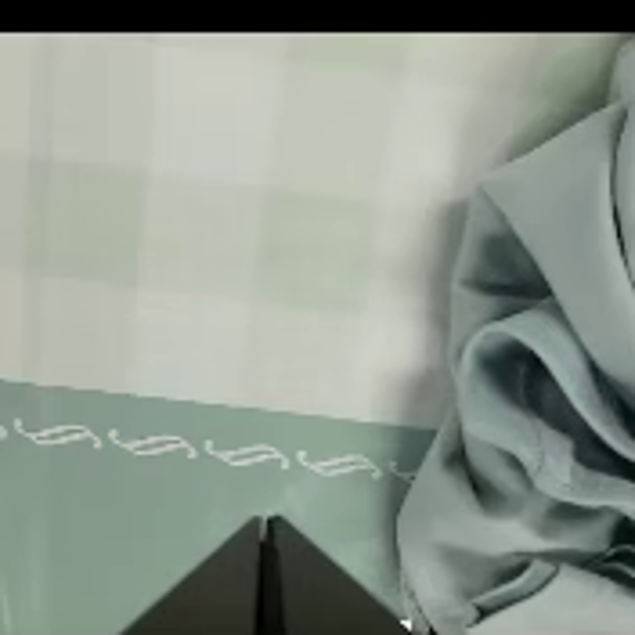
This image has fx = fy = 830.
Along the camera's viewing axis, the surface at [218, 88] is 29.5 centimeters out.
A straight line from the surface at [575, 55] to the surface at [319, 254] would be 11.3 centimeters long.
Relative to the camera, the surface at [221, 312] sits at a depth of 32.1 centimeters.
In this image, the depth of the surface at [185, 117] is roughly 29.8 centimeters.
